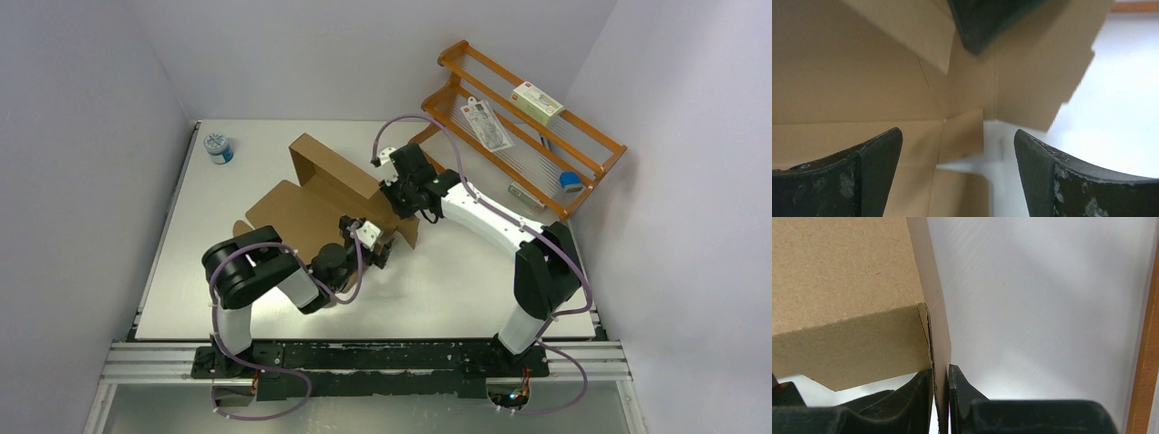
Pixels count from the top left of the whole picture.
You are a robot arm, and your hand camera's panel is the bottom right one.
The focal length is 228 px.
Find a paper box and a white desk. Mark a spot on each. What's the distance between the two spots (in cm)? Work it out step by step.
Paper box: pixel (823, 279), depth ≈ 8.8 cm
White desk: pixel (1037, 311), depth ≈ 25.8 cm
Gap across the image ≈ 15.0 cm
Depth gap = 25.8 - 8.8 = 17.0 cm
Total distance = √(gap across the image² + depth gap²) = √(15.0² + 17.0²) = 22.7 cm
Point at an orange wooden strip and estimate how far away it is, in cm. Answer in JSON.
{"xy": [1150, 347], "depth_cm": 25.9}
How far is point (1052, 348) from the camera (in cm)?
26.9
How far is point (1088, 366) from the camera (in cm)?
27.5
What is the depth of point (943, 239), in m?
0.237
